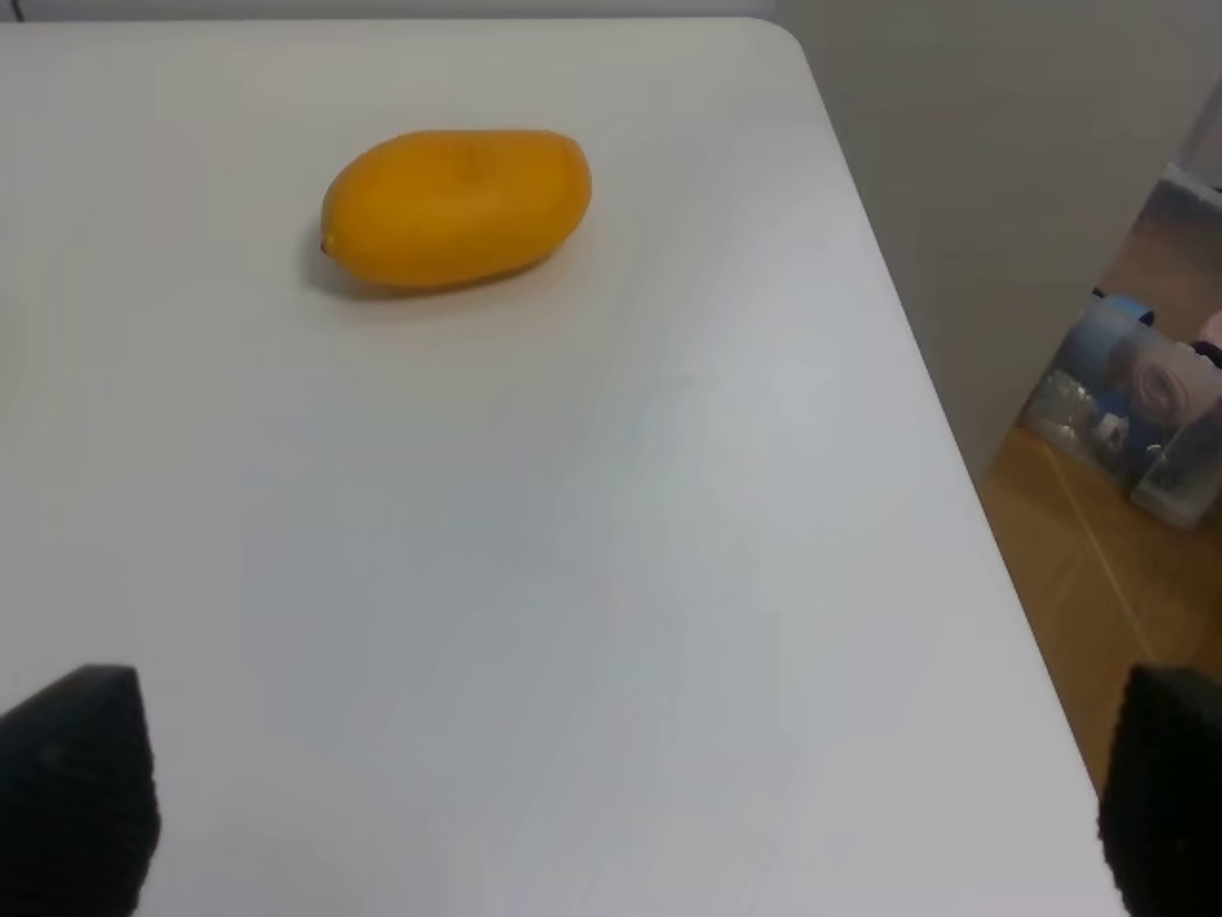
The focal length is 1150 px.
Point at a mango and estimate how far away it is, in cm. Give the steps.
Location: (455, 209)
Edges: (321, 211), (585, 211)
Apparent span = 585 − 321 = 264 px
Actual span ≈ 11.1 cm
Depth = focal length × actual span / apparent span = 1150 × 11.1 / 264 = 48.4 cm
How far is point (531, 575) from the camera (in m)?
0.41
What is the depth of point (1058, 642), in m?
1.26
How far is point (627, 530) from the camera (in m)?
0.42
